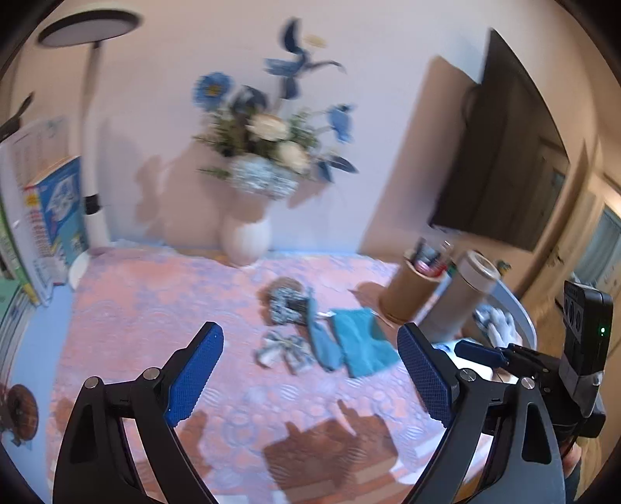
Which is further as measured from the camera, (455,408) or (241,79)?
(241,79)

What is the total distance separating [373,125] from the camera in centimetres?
41.3

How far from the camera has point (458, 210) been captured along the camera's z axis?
48.4 cm

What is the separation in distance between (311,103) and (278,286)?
0.322 metres

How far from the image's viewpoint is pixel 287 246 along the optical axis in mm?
547

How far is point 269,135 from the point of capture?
30.1cm

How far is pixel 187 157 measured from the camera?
36.5cm

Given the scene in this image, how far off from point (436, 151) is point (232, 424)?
66.4 centimetres

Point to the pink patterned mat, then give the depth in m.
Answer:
[147,318], 0.291 m

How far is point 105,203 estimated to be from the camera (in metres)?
0.349

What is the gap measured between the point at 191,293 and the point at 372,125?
1.517ft

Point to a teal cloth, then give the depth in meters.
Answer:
(362, 345), 0.358 meters

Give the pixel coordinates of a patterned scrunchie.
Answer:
[287, 306]

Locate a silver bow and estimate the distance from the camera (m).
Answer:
(284, 349), 0.323 m

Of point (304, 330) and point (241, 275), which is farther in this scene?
point (241, 275)

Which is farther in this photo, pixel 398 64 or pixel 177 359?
pixel 398 64

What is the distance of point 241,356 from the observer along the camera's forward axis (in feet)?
0.989

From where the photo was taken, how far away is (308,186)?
1.546 ft

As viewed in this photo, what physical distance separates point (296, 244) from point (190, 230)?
0.241 meters

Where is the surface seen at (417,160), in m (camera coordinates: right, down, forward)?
(0.262, -0.233, 0.489)

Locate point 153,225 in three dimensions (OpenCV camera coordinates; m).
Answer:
(-0.320, -0.069, 0.419)
